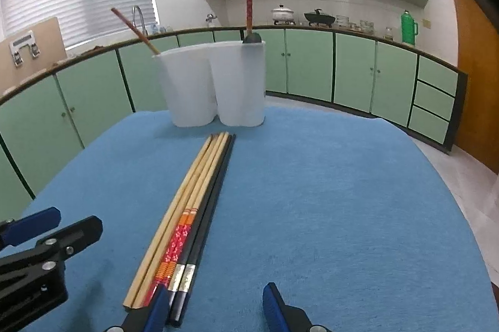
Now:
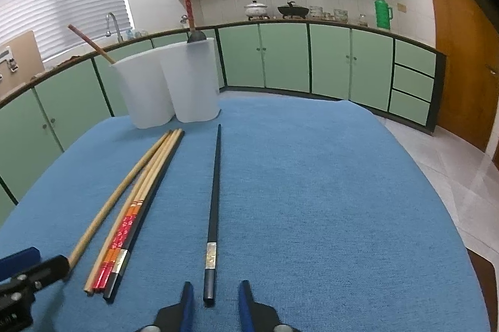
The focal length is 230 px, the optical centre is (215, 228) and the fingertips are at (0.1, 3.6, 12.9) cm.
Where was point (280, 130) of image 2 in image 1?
[331, 147]
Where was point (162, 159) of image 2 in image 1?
[212, 164]
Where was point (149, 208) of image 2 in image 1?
[208, 220]
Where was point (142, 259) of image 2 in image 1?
[205, 277]
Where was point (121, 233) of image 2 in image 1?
[175, 245]
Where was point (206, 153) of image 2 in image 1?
[258, 165]
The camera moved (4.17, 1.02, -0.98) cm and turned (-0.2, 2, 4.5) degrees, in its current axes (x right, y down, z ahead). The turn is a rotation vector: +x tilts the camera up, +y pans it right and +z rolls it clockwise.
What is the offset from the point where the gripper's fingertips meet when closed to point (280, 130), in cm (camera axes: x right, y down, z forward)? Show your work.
In image 1: (331, 147)
Lens distortion: too large to triangulate
Depth by eye ~ 25.6 cm
Right of the camera ~ 7.9 cm
Down from the camera ~ -12.0 cm
Offset = (right, down, depth) - fingertips = (7.9, -12.0, 25.6) - (0.1, 3.6, 12.9) = (7.8, -15.6, 12.7) cm
Between the fingers? no
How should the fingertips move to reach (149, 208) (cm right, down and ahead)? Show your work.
In image 1: (208, 220)
Lens distortion: small
Corrected for the turn = (208, 220) rotated by (0.2, -2, -4.5) degrees = (199, 220)
Shift in x = 199 - 149 = 50 px
Pixels from centre = 199 - 215 = -16 px
Depth = (focal length * move right - pixels from centre * move ahead) / shift = (230 * 4.17 - (-16) * (-0.98)) / 50 = (959.1 - 15.68) / 50 = 943.42 / 50 = 18.9 cm
Right of the camera ~ -5.6 cm
Down from the camera ~ -1.7 cm
Offset = (right, down, depth) - fingertips = (-5.6, -1.7, 18.9) - (0.1, 3.6, 12.9) = (-5.7, -5.3, 6.0) cm
Between the fingers? no
